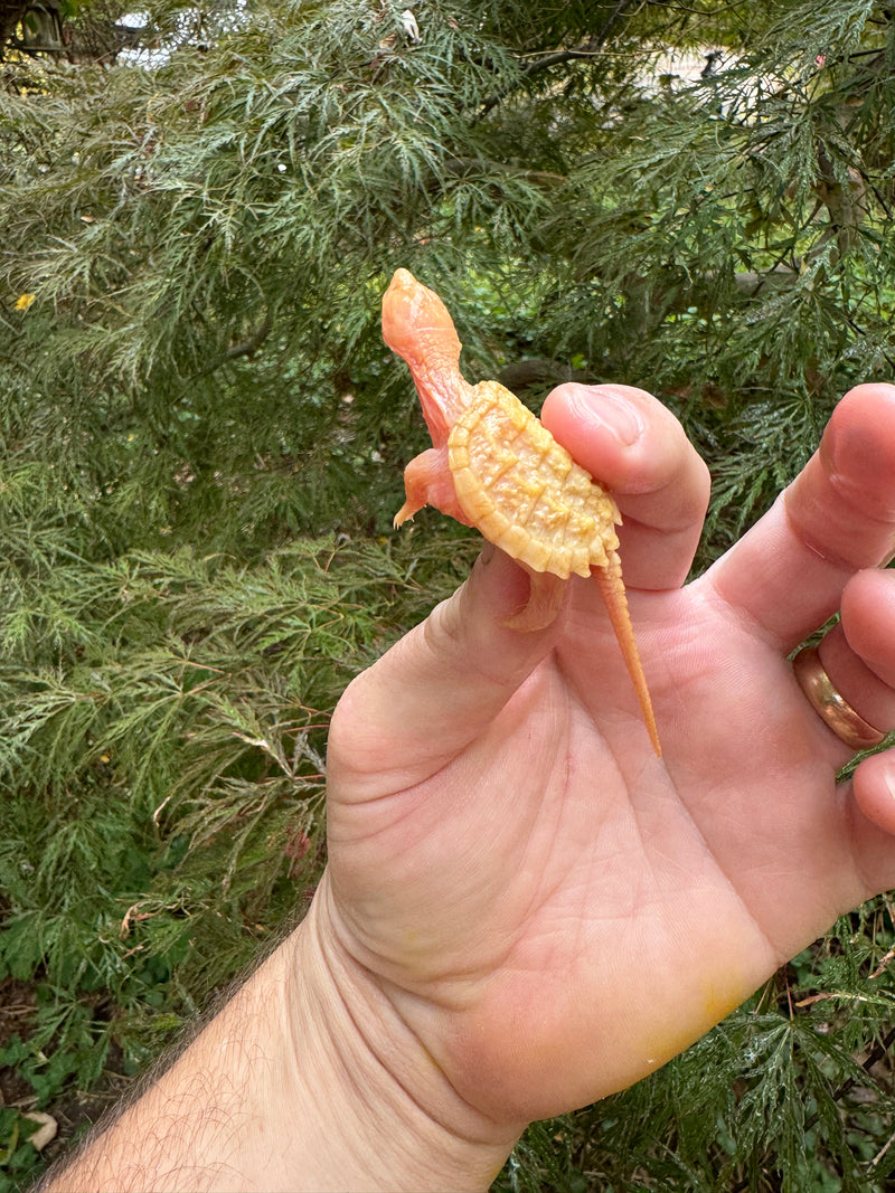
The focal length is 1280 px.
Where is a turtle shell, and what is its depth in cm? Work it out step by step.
Pixel: (529, 488)
Opposite edges: (464, 409), (601, 567)
Span in pixels = √((601 - 464)² + (567 - 409)²) = 209 px
Real span ≈ 2.8 cm
Distance from the camera = focal length × real span / span in pixels = 1280 × 2.8 / 209 = 17.1 cm
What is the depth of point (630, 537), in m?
0.197
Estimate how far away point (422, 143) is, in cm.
25.1
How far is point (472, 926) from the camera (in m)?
0.196
